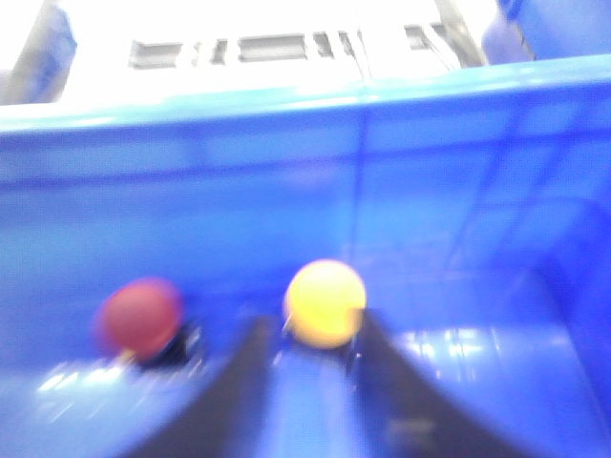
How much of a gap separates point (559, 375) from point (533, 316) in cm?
3.8

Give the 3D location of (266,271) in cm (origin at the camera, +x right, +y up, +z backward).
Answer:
(-2.6, -3.2, -28.7)

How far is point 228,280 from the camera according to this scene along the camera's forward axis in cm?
29.2

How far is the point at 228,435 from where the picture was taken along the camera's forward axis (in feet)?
0.228

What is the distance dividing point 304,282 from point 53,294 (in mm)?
164

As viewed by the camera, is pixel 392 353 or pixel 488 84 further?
pixel 488 84

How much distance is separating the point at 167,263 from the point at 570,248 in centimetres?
23.0

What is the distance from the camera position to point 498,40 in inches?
18.39

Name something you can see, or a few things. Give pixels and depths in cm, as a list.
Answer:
- yellow button [325,301]: 22.8 cm
- red button [141,318]: 23.1 cm

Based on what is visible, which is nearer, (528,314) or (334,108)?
(334,108)

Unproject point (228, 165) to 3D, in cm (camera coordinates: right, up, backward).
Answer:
(-3.6, 2.4, -21.0)

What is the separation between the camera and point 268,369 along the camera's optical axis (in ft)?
0.282

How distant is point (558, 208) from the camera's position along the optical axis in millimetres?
257

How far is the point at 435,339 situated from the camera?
0.295 metres

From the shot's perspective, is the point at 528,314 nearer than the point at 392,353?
No

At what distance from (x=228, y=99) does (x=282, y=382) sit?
143 millimetres

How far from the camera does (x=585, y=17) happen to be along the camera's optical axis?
0.330 m

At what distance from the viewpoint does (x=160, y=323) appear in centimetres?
23.0
